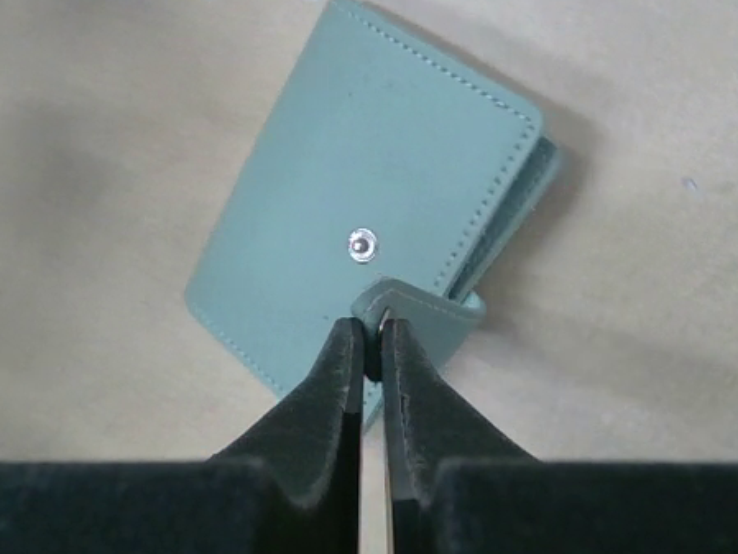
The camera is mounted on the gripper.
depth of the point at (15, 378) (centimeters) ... 28.8
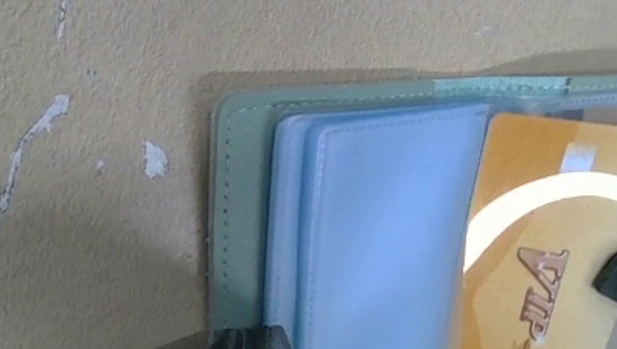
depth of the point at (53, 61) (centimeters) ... 11.9
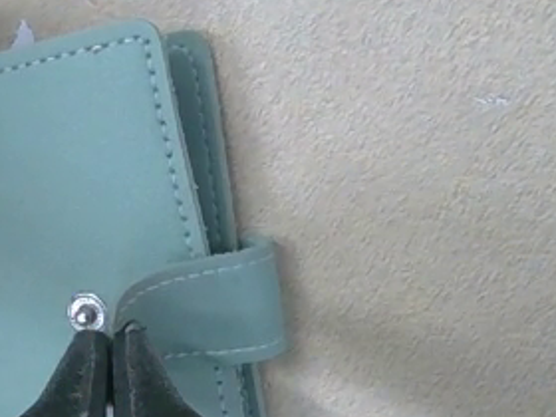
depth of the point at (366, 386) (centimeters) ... 17.5
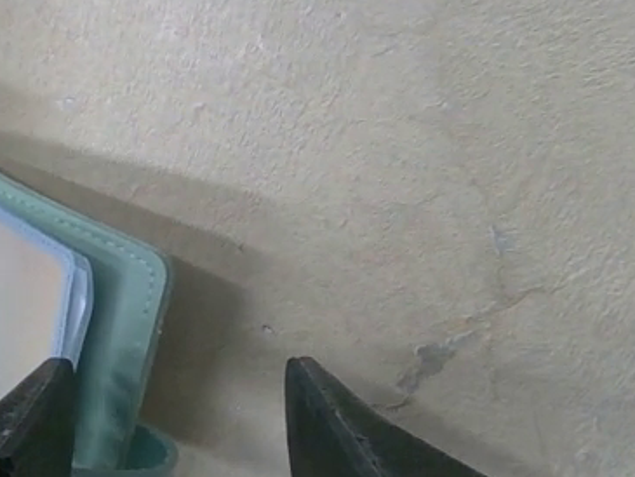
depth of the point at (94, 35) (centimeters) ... 16.9
